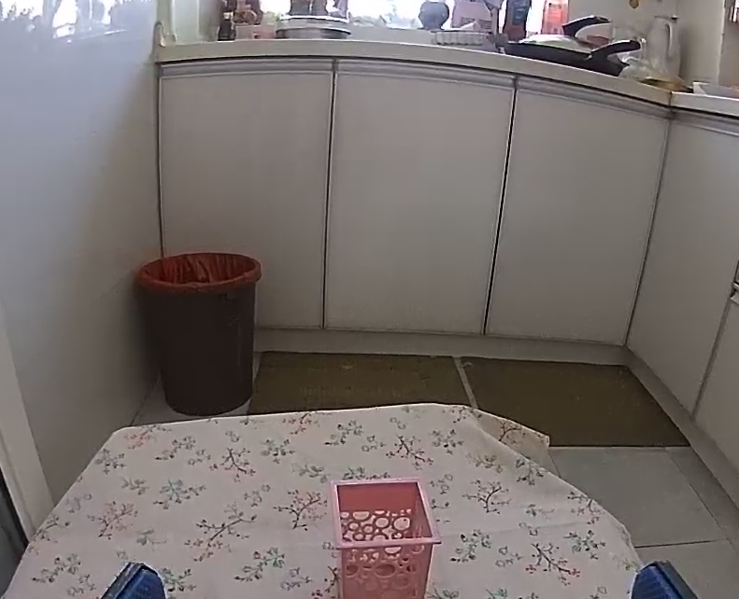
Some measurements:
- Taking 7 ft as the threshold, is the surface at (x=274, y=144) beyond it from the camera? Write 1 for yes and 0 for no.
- 0
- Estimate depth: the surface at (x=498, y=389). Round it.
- 4 ft
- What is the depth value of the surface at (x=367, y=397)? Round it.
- 4 ft
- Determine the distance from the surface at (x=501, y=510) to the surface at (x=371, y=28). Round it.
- 5 ft
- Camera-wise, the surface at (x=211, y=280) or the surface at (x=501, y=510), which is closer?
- The surface at (x=501, y=510)
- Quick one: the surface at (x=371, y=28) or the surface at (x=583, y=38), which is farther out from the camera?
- The surface at (x=371, y=28)
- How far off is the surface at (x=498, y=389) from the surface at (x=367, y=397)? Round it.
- 1 ft
